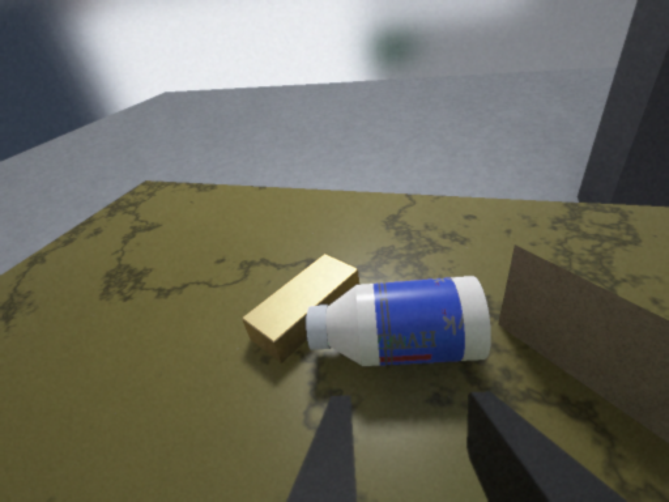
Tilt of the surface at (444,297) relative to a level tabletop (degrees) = 12
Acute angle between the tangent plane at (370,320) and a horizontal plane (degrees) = 37
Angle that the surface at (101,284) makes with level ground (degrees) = 0
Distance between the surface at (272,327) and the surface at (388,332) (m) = 0.088
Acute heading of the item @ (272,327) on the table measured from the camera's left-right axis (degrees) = 48
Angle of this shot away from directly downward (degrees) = 53
